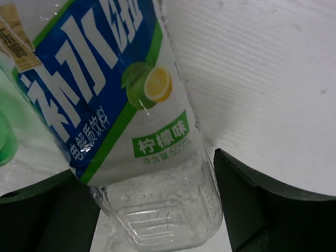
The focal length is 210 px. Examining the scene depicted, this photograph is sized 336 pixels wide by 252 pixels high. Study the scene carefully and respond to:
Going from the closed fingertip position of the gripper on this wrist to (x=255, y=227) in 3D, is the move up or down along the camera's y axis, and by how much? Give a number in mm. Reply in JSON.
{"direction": "down", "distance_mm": 19}

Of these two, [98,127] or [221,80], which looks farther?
[221,80]

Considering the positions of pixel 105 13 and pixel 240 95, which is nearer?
pixel 105 13

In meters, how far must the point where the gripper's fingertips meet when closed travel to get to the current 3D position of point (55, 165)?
0.10

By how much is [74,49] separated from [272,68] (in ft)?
0.36

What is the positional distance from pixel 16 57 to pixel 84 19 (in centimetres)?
2.4

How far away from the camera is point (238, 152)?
0.16 meters

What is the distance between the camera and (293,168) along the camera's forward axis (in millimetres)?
169

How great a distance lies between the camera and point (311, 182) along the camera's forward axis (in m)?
0.18

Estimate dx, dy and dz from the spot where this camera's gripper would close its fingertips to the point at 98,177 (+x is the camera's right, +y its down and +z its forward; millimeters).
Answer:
(-23, 1, -65)

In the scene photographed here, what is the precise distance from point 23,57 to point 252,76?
0.12 metres

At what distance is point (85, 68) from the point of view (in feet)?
0.21

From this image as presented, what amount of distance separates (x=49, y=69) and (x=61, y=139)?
2.4cm

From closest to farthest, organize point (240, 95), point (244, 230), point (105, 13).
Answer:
1. point (105, 13)
2. point (244, 230)
3. point (240, 95)

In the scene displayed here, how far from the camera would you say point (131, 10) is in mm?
62

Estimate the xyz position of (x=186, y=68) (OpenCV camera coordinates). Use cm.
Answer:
(1.0, -3.6, 12.5)

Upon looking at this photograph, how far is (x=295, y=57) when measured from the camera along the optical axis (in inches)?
4.71

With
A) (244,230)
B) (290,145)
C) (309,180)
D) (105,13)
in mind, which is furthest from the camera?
(309,180)

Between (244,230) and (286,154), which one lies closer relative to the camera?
(244,230)

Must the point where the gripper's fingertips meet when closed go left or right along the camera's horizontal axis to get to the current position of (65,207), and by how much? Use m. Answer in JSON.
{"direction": "left", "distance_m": 0.038}

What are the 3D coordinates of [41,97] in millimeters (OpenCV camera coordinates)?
(-42, -10, 68)

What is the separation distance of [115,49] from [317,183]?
0.20 m

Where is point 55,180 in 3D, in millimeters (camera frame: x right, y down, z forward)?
(-50, 23, 90)

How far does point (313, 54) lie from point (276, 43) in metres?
0.02

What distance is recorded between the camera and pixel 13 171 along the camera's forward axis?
0.584ft

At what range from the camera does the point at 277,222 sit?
62 millimetres

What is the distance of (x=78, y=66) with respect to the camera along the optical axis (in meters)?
0.07
